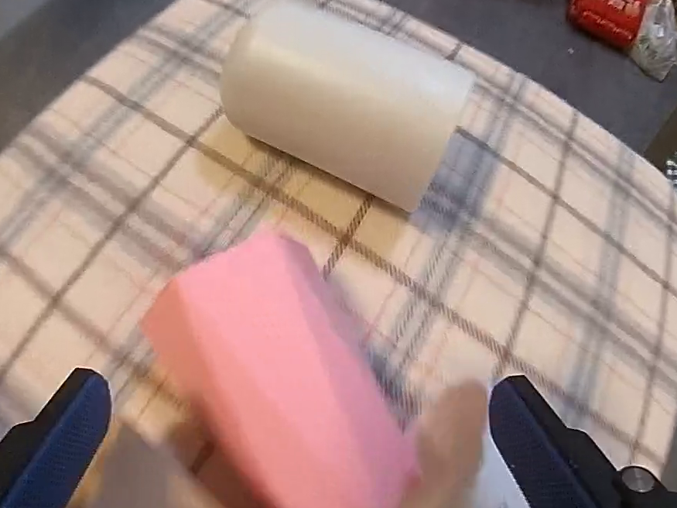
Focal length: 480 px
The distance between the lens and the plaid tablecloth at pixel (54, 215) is 21 centimetres.
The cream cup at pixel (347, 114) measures 7 centimetres across.
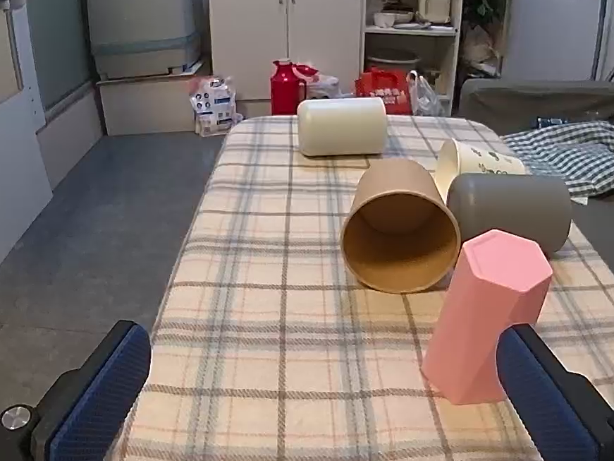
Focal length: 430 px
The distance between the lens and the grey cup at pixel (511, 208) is 34 centimetres.
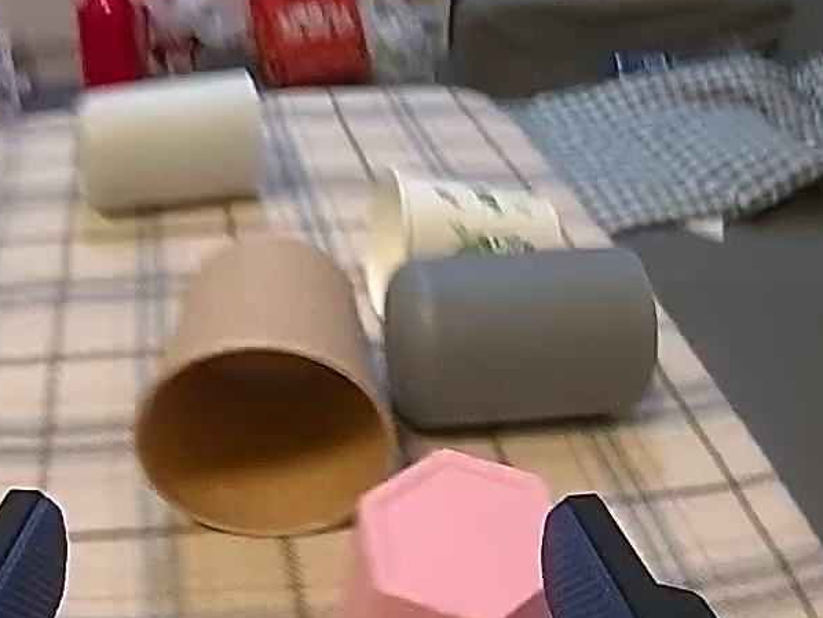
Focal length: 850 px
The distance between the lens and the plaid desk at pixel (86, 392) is 37 centimetres.
